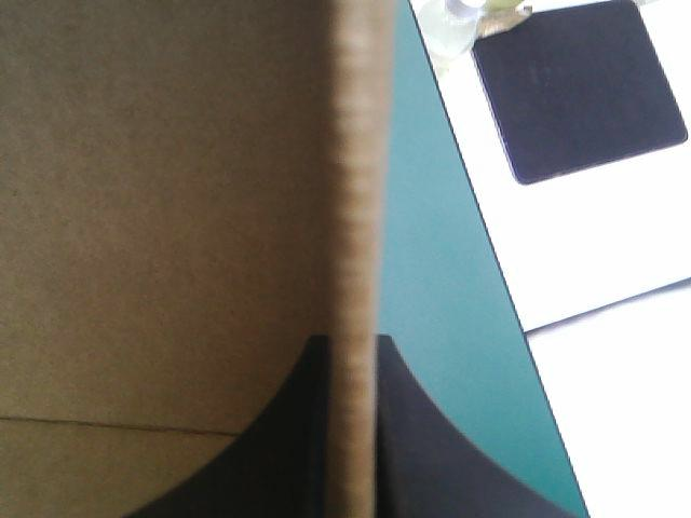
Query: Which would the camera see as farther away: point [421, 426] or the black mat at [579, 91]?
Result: the black mat at [579, 91]
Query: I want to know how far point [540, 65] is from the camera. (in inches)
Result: 16.7 inches
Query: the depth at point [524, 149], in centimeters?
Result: 41.0 centimeters
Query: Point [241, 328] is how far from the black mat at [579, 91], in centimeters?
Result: 36.7 centimeters
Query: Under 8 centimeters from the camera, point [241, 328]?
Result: no
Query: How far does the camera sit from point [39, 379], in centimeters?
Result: 18.1 centimeters
